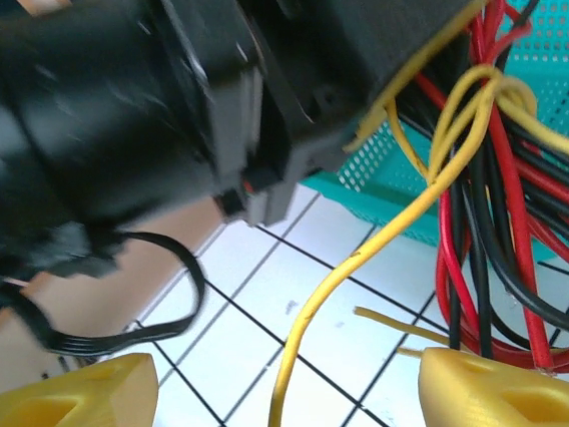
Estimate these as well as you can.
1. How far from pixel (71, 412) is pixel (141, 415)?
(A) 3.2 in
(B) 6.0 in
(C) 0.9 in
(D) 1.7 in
C
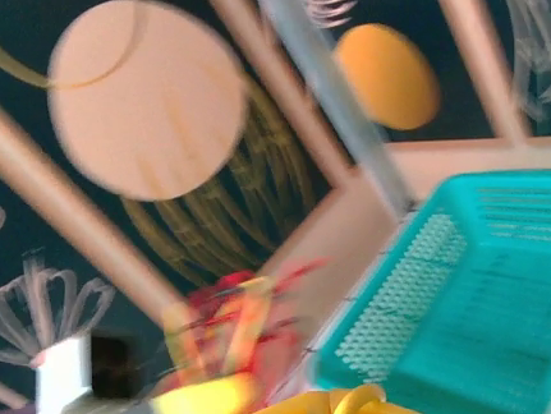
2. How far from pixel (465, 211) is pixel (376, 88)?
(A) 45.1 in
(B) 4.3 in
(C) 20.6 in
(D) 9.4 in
D
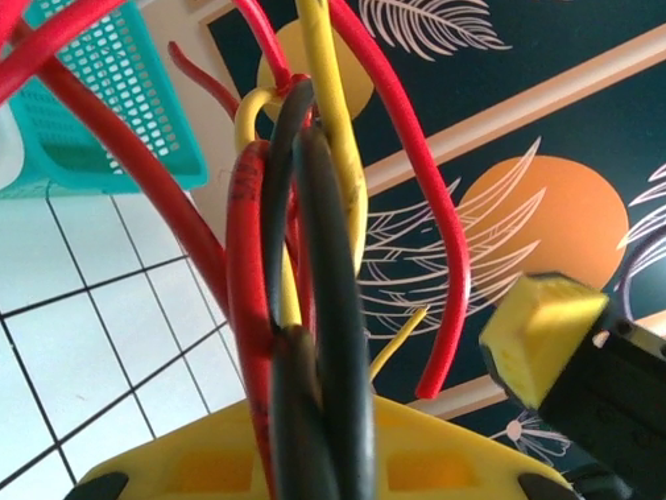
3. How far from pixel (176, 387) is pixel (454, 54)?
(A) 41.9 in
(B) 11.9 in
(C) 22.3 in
C
